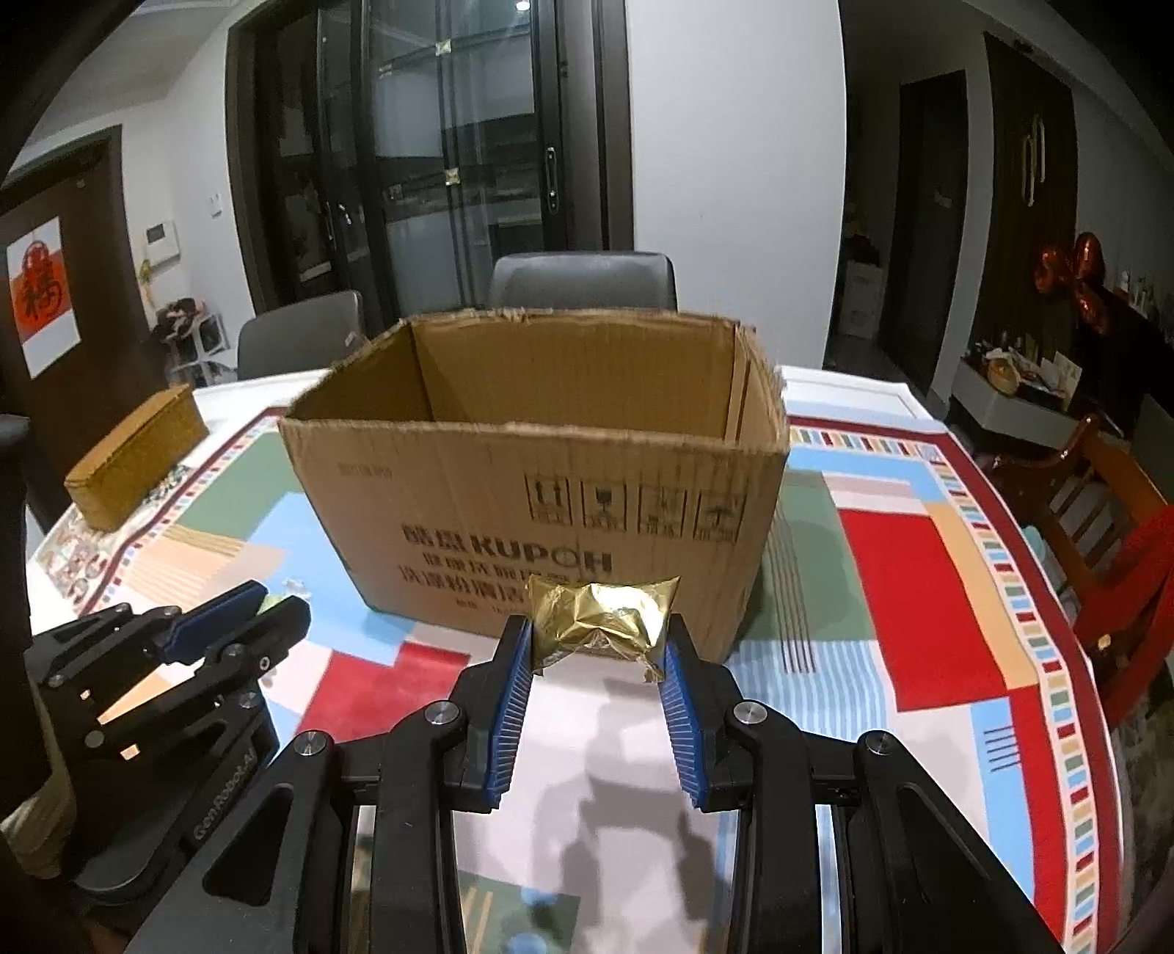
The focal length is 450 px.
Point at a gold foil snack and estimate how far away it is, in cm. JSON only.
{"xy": [599, 618], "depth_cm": 11.0}
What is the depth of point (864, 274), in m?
2.54
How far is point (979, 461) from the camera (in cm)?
159.2
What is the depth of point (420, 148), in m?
1.06
